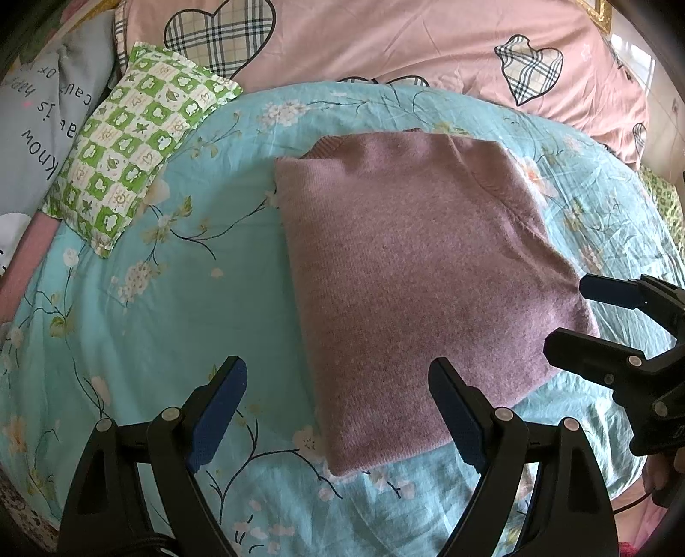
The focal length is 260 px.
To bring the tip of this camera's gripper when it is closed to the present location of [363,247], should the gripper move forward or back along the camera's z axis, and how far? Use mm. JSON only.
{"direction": "forward", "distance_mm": 38}

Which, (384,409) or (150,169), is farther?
(150,169)

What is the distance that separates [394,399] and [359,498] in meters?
0.081

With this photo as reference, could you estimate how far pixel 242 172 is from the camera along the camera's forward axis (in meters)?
0.280

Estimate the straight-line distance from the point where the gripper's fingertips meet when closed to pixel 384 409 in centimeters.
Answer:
4.2

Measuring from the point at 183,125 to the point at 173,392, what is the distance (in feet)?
1.185

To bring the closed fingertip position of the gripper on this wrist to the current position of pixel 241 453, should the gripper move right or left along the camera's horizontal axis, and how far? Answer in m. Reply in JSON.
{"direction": "left", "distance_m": 0.069}

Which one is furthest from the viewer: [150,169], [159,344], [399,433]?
[150,169]

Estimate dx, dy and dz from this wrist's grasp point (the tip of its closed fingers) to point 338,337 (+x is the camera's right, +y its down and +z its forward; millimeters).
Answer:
(-1, -7, 17)

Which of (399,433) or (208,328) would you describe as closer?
(399,433)

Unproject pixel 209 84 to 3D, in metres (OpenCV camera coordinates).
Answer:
(-0.209, -0.326, 0.290)

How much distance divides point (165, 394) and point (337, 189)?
8.81 inches

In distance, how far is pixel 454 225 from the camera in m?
0.178

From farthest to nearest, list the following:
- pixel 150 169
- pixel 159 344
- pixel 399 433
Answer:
pixel 150 169, pixel 159 344, pixel 399 433

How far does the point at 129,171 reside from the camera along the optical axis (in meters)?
0.248

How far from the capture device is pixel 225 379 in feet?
0.287

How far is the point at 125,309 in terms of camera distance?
20.6 centimetres

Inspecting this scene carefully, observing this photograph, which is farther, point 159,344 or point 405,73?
point 405,73

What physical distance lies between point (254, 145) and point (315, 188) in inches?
6.36

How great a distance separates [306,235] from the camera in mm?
182

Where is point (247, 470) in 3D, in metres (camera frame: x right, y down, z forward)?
(-0.065, 0.128, 0.145)

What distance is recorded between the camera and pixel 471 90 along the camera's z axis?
0.347 meters

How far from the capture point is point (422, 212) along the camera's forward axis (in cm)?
18.5

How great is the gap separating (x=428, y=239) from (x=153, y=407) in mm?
253

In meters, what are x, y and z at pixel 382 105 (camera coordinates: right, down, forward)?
(0.065, -0.276, 0.327)

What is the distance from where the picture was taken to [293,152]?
28.9 cm

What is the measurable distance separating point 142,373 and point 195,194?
0.689 feet
